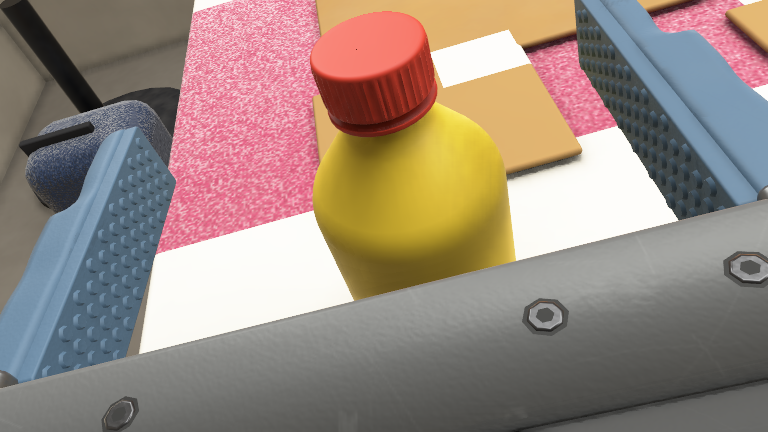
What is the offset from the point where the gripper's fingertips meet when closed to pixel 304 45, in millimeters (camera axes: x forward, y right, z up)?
(240, -45, 81)

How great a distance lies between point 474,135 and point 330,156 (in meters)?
0.036

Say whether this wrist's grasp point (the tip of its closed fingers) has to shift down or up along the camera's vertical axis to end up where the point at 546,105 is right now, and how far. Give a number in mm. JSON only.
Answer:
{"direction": "up", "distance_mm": 23}

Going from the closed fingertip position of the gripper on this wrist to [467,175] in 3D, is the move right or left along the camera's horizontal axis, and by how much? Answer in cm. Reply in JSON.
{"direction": "right", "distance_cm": 2.7}

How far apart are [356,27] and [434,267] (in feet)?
0.192

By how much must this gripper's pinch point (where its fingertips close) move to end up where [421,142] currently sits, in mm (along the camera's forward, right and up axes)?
(-15, 16, -14)

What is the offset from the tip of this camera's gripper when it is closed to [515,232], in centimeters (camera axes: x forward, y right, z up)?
(9.8, 6.2, -3.8)

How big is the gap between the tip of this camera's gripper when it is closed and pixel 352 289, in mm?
54

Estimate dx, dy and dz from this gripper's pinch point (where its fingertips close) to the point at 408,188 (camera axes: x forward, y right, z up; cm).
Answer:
(-1.5, 1.3, -2.5)

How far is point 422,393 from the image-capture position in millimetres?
61

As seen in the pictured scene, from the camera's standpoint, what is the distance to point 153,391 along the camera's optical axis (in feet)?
0.234

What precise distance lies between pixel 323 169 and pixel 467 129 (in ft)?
0.124

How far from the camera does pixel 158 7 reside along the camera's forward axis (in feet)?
6.598

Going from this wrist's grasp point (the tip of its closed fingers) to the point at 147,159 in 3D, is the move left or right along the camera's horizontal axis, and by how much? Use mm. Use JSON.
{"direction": "left", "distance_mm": 54}

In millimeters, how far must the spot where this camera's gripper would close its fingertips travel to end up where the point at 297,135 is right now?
182

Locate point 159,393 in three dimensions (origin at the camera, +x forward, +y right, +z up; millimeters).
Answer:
(71, -27, -21)

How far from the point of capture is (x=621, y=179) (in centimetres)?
25.5

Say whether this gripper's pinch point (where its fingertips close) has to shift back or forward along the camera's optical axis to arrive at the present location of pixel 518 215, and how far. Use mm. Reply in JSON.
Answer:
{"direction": "forward", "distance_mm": 103}

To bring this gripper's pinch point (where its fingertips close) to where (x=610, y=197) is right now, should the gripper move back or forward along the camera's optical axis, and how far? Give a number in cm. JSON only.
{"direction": "forward", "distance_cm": 9.8}

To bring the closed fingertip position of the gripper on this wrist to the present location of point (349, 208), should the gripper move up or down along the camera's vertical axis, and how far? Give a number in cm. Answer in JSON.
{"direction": "down", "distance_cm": 2.9}
